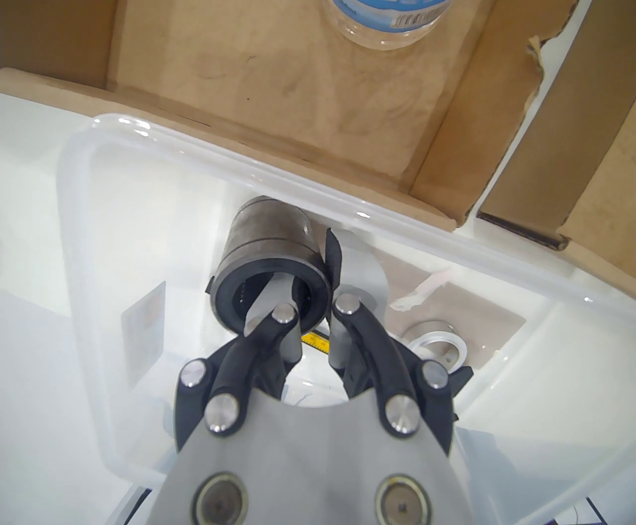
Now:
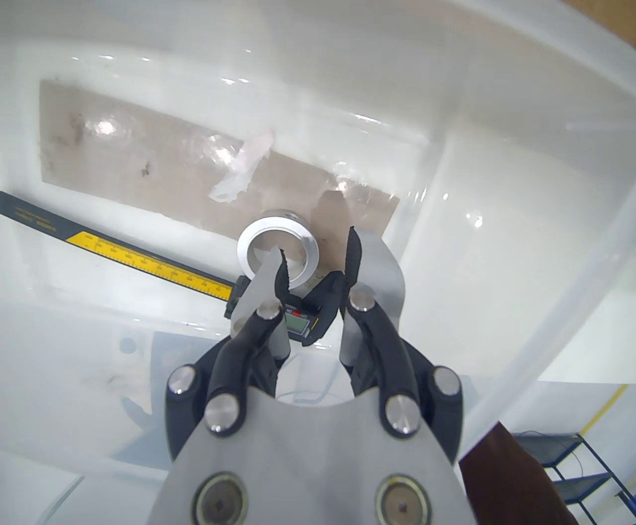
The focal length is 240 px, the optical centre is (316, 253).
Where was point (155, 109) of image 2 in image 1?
[373, 246]
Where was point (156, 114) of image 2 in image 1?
[373, 249]
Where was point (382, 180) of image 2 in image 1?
[519, 307]
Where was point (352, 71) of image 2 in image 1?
[522, 240]
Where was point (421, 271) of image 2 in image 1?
[526, 367]
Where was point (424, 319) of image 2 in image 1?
[516, 400]
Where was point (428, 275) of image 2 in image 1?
[529, 370]
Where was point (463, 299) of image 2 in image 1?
[548, 387]
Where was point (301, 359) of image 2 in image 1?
hidden
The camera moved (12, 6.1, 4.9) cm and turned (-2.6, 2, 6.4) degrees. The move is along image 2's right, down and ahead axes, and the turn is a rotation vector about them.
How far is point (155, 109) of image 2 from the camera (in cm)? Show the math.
In image 1: (373, 246)
Lens distortion: too large to triangulate
Depth ≈ 12.2 cm
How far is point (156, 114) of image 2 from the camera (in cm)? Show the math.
In image 1: (373, 249)
Lens distortion: too large to triangulate
Depth ≈ 12.3 cm
